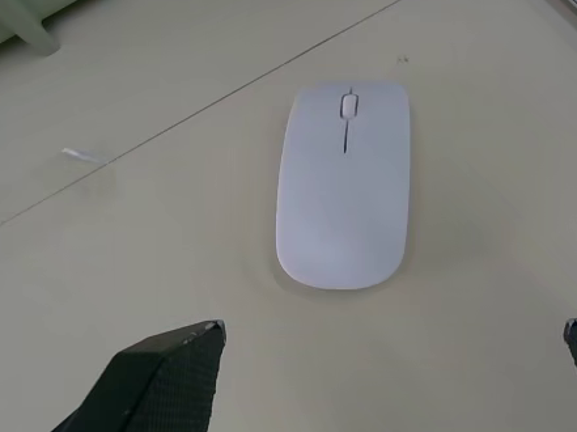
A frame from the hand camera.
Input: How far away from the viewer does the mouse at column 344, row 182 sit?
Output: 10.2 inches
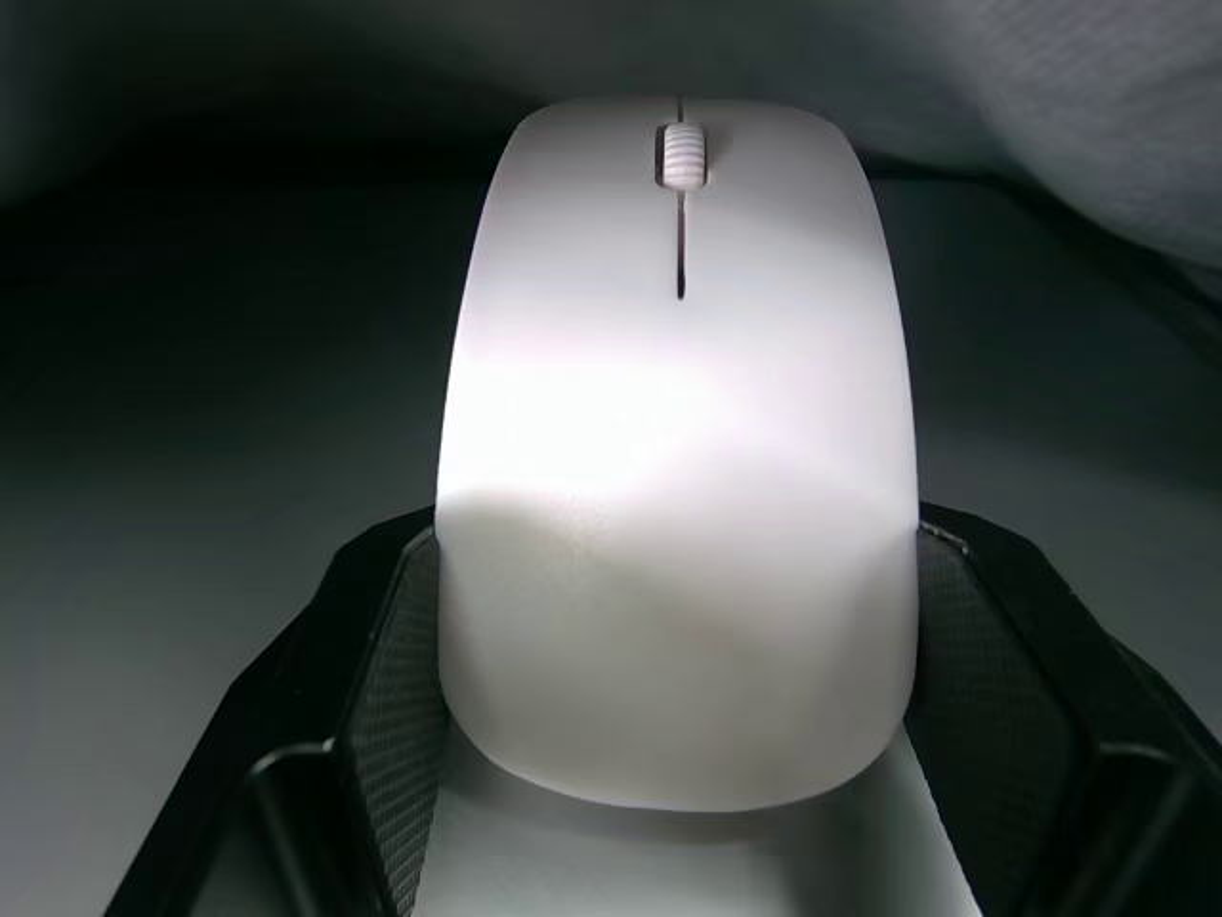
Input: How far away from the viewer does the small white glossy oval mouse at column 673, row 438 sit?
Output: 3.0 inches
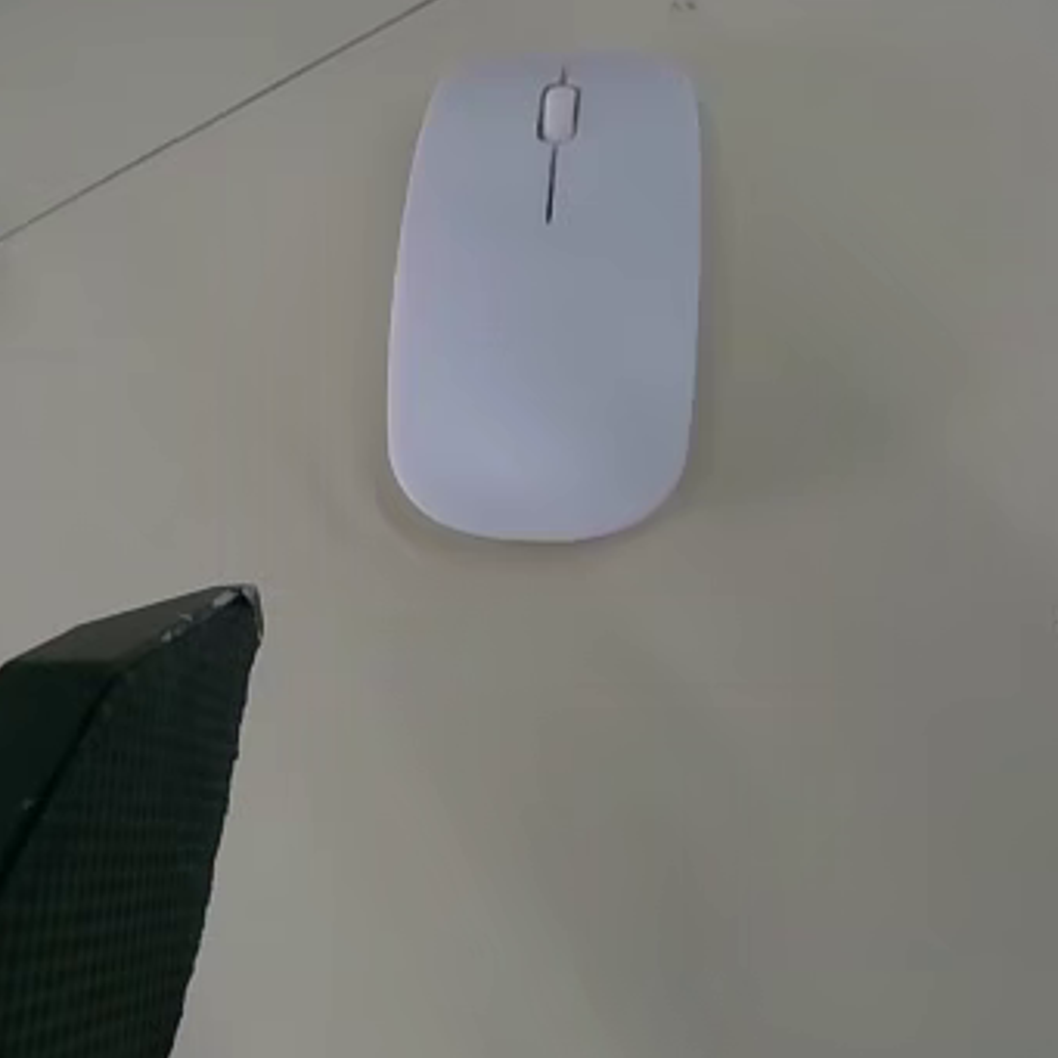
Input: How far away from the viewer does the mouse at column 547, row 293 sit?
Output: 9.8 inches
